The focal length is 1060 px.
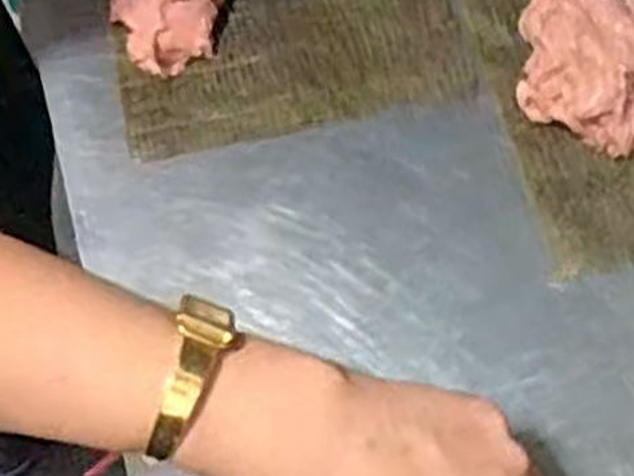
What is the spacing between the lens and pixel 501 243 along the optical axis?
0.514 metres

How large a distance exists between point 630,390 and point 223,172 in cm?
21.8

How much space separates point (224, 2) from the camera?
55.9cm

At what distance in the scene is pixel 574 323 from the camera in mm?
499

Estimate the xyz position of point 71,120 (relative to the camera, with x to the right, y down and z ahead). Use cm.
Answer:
(-13.1, -6.3, 55.4)

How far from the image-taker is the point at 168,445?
0.336m

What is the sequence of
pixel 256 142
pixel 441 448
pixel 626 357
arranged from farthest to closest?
pixel 256 142
pixel 626 357
pixel 441 448

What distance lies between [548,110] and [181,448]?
0.286 meters

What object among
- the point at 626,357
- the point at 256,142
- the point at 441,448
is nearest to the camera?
the point at 441,448

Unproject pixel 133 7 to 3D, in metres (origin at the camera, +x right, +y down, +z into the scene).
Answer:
(-0.099, -0.124, 0.559)

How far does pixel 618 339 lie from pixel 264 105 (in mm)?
206

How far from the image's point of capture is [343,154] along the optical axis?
537 mm

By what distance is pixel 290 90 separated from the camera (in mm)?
549

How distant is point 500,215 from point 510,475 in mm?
171

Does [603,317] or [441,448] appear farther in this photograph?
[603,317]

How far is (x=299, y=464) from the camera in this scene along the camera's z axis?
347 mm

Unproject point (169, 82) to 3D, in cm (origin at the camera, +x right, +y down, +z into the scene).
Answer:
(-7.9, -8.3, 55.8)

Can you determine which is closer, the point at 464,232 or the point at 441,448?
the point at 441,448

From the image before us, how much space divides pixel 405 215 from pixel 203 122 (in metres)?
0.117

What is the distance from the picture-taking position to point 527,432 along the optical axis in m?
0.476

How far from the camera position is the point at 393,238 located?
20.25 inches

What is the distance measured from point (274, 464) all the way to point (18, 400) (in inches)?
3.34

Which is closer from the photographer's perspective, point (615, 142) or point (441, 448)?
point (441, 448)
